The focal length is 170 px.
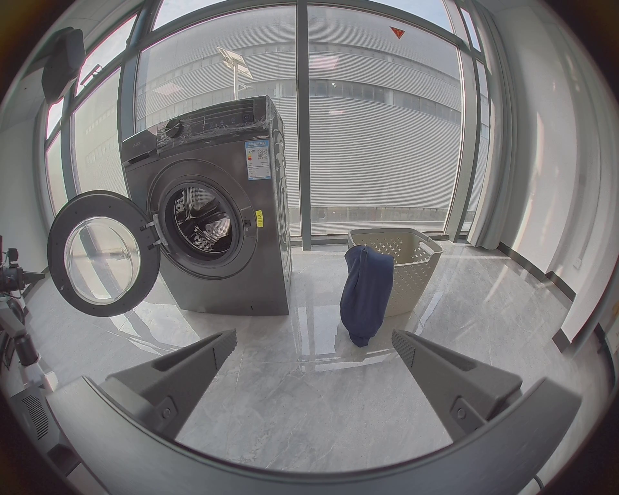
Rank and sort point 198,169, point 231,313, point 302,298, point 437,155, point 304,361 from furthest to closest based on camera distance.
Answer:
point 437,155 → point 302,298 → point 231,313 → point 304,361 → point 198,169

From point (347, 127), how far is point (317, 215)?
2.330 feet

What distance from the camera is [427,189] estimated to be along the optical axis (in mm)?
1287

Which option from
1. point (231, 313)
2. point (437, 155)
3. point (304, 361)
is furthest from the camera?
point (437, 155)

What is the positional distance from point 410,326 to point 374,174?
1095 mm

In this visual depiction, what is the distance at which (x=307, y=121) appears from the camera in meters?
0.877

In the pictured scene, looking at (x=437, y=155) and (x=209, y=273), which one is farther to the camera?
(x=437, y=155)

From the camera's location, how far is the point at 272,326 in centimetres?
69.5

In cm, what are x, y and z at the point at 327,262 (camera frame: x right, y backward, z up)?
(12.5, -115.5, -10.6)

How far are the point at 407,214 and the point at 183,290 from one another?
68.82 inches

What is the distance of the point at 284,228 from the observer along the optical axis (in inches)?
25.74

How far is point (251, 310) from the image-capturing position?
712 mm

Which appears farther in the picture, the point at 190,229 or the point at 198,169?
the point at 190,229

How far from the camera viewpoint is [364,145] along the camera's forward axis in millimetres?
1095

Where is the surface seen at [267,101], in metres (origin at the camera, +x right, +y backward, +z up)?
(-0.112, -0.349, 0.386)

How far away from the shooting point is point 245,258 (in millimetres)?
580

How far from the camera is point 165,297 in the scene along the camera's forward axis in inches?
31.59

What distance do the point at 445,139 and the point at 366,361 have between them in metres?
1.777

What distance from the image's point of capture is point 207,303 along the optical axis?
688mm

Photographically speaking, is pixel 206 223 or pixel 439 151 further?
pixel 439 151

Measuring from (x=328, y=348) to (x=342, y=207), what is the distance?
1.046 metres

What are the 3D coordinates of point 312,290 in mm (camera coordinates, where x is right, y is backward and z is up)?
(15, -907, -243)

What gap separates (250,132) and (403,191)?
133.8 centimetres
